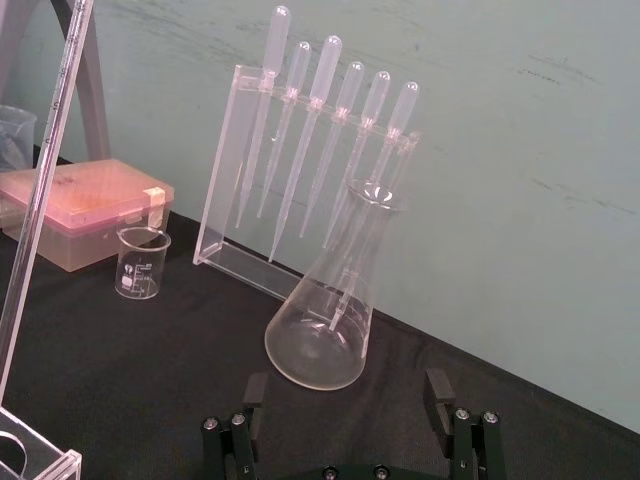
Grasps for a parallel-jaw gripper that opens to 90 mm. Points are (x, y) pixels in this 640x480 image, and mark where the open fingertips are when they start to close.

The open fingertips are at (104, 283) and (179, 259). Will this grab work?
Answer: Yes

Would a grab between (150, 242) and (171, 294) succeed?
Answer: Yes

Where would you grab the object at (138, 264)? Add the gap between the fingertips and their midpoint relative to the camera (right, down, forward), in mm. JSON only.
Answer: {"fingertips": [[99, 263], [178, 270]], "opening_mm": 61, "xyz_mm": [-153, 18, 328]}

